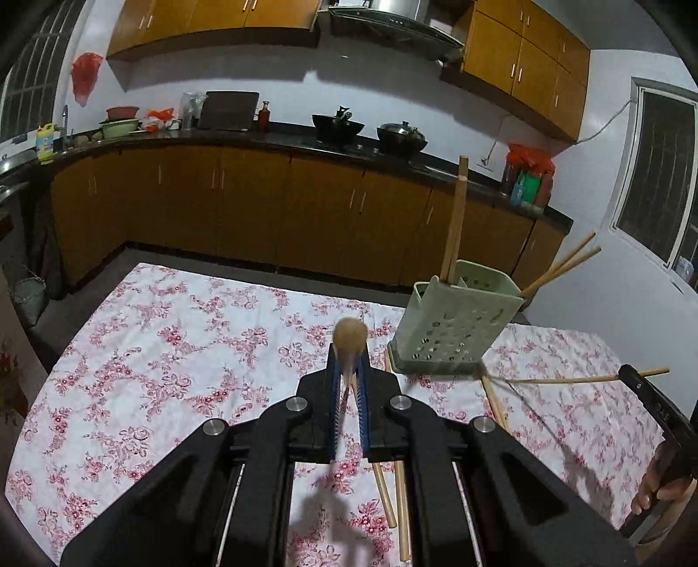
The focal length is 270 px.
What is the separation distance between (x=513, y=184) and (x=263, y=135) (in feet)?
5.907

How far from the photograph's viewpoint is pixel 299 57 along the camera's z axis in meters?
1.323

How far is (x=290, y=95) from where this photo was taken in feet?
4.823

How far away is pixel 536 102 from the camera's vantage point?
1161mm

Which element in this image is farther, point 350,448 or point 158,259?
point 158,259

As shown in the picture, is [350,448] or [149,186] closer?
[350,448]

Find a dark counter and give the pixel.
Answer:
(261, 137)

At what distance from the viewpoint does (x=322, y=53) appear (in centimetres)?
132.0

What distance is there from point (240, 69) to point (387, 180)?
4.462 feet

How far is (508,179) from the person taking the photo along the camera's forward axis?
169.3 centimetres

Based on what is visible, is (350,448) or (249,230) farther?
(249,230)

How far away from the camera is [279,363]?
0.976 ft

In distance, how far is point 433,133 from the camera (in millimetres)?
1648

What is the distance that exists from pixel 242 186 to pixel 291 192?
268mm

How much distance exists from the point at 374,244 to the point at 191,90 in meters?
1.773

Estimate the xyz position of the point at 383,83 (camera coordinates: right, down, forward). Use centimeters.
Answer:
(24.3, -136.2, 145.2)

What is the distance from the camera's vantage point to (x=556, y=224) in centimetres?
144.0

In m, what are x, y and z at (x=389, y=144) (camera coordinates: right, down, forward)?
(0.242, -0.812, 1.418)
